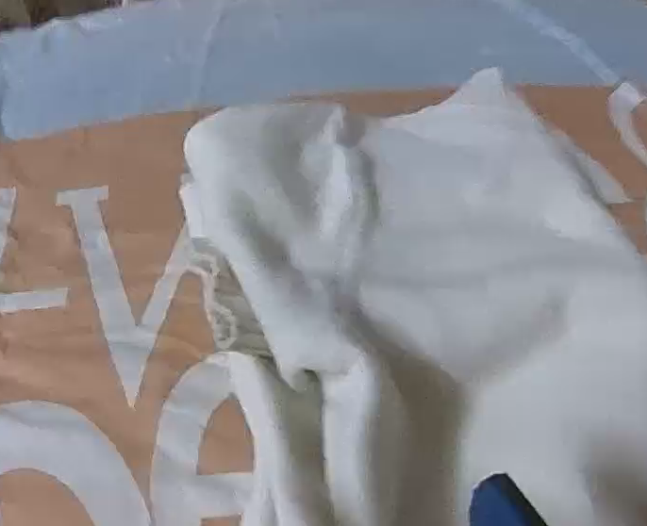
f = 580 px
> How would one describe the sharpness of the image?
Somewhat soft and slightly blurry.
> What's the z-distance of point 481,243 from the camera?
246 millimeters
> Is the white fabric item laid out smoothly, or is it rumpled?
The white fabric item is rumpled, with visible folds.
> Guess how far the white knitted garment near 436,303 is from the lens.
215 millimeters
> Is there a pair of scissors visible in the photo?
No, there is no pair of scissors visible in the photo.
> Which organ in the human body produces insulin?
The pancreas.
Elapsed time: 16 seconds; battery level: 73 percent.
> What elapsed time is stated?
16 seconds.
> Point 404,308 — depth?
211 millimeters
